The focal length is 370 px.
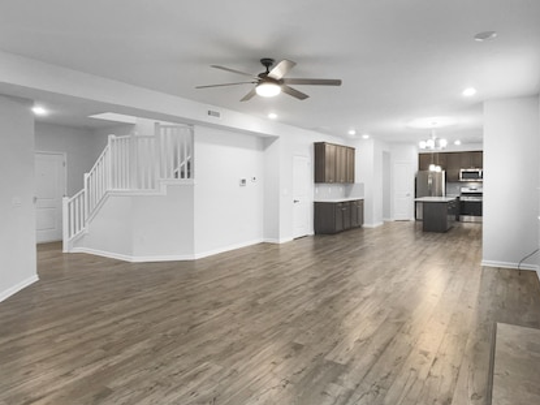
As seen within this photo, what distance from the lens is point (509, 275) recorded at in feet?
16.5

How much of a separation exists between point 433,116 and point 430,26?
4282 millimetres

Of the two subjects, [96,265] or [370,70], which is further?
[96,265]

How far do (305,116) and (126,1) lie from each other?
4624mm

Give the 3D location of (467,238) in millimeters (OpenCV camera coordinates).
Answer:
(4678, 861, 8375)

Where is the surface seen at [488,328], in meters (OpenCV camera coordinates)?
(1.99, 1.15, 3.20)

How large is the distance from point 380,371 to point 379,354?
10.5 inches

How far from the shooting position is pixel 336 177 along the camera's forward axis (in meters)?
9.70

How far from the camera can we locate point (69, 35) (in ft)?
11.7

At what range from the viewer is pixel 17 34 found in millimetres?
3572

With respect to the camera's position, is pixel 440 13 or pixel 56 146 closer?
pixel 440 13

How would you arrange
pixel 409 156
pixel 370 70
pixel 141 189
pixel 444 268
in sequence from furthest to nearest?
pixel 409 156
pixel 141 189
pixel 444 268
pixel 370 70

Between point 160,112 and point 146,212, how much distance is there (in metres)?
1.85

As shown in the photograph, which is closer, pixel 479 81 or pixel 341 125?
pixel 479 81

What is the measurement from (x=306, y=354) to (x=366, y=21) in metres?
2.73

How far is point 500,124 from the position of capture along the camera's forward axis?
5376mm

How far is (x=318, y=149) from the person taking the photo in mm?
9425

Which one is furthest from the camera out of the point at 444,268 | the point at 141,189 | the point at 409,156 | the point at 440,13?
the point at 409,156

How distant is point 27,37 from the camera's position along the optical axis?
3.63 metres

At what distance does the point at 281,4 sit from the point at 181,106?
340cm

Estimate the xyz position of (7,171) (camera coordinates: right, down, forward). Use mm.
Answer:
(-3104, -367, 4749)

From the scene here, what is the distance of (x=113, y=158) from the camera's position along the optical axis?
693 cm

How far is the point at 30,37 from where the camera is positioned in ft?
11.9
